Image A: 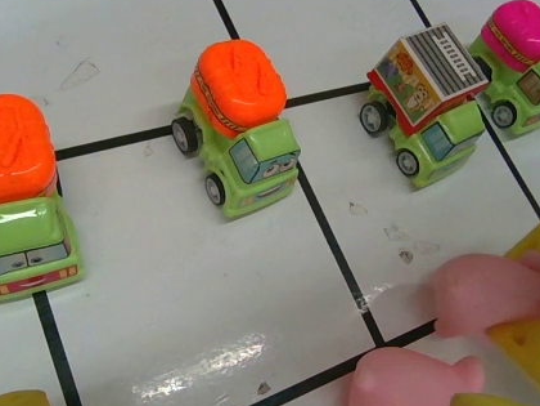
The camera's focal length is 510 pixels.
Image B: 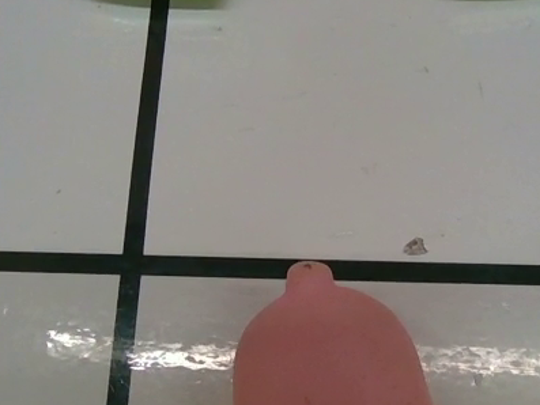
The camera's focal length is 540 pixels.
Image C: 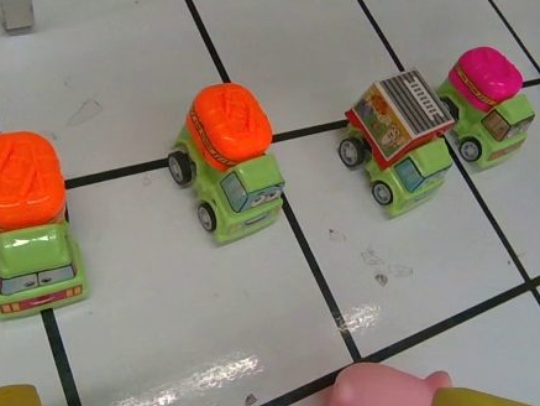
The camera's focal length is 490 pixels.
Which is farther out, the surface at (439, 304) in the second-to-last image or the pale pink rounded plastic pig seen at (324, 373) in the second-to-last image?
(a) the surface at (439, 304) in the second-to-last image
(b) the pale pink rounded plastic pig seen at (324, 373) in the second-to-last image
a
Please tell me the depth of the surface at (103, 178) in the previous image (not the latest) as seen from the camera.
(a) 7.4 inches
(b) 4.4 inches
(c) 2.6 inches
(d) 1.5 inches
b
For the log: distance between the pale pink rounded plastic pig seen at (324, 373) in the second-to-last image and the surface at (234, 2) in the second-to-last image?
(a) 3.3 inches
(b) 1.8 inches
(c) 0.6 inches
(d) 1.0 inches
a
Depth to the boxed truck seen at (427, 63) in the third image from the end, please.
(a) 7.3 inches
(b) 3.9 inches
a
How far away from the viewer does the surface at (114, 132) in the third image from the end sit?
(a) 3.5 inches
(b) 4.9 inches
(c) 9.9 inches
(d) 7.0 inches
d
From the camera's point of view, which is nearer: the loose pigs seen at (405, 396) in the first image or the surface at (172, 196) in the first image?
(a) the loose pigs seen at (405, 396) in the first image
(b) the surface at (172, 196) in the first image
a
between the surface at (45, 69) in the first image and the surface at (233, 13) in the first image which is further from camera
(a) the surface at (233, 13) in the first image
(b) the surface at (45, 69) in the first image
a
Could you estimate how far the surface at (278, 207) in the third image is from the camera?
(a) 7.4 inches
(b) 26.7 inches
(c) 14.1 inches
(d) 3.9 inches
a
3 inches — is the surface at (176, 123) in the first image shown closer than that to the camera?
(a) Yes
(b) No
b
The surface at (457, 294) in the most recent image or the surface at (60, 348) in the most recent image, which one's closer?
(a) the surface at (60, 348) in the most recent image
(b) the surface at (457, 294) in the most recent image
a
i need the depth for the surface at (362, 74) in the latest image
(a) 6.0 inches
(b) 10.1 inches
b
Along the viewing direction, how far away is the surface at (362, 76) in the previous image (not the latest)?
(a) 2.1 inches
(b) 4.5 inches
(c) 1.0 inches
b
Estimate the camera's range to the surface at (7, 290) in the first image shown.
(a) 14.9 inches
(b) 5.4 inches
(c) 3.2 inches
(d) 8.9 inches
b
